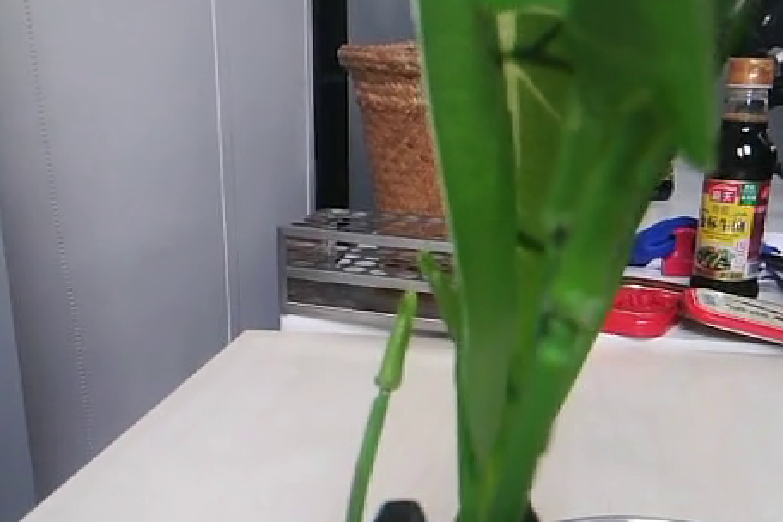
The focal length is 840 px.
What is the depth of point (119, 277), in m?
1.206
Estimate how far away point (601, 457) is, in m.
0.549
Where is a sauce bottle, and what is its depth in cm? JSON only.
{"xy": [735, 189], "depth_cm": 81.4}
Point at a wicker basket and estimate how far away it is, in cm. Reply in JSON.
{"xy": [385, 71], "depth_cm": 87.3}
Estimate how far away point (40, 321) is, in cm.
102.3
